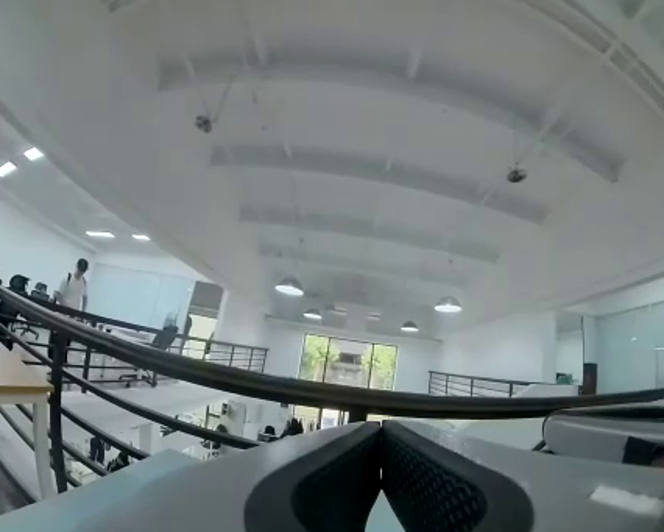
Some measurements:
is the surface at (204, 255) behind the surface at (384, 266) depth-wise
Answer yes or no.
no
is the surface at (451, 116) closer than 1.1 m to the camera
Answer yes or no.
no
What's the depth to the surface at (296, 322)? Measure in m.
6.58 m
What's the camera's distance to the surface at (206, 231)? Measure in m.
4.24 m
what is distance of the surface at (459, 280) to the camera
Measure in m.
5.13 m
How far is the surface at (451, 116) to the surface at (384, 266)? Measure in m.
3.50 m
